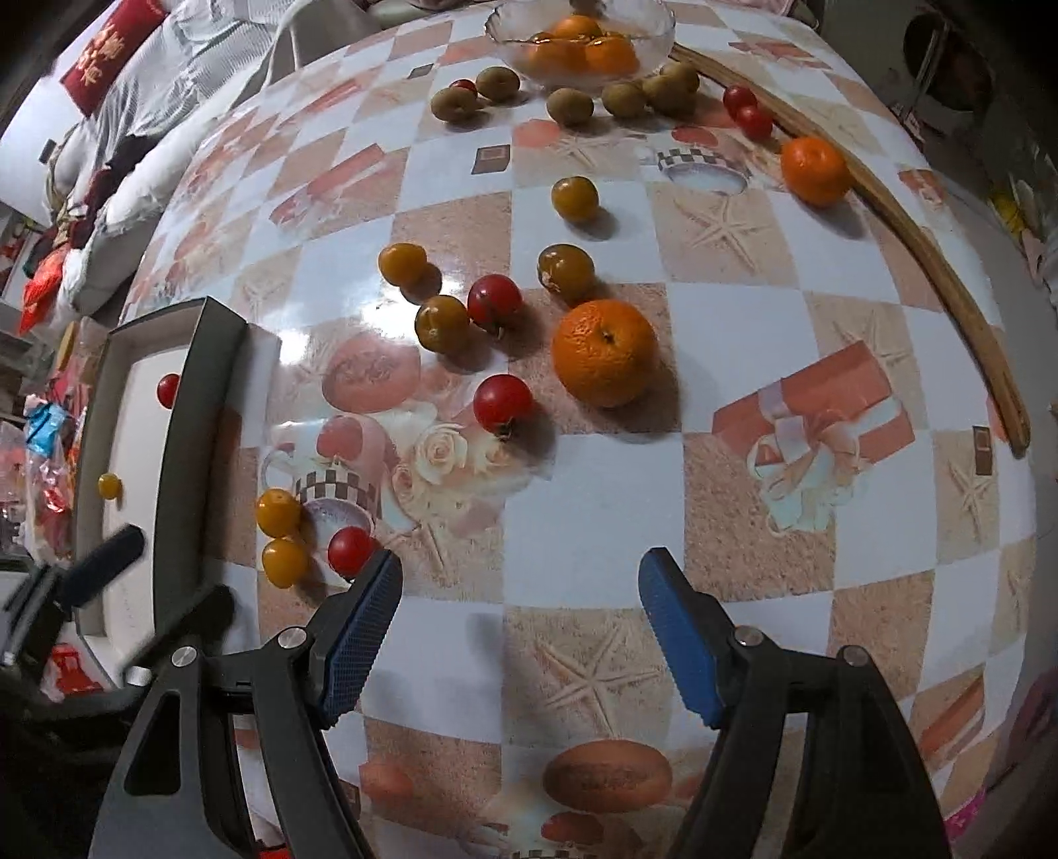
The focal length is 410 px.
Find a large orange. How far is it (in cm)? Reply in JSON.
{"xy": [606, 349], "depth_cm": 12.2}
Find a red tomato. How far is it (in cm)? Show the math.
Pixel: (502, 403)
Edges: (479, 424), (524, 382)
Size in the image = sqrt((524 - 479)**2 + (424 - 382)**2) = 62 px
Real size ~ 2.1 cm
Depth = focal length * real size / size in the image = 410 * 2.1 / 62 = 13.9 cm
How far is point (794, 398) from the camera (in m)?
0.133
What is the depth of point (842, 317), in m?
0.132
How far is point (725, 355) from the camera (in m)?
0.142
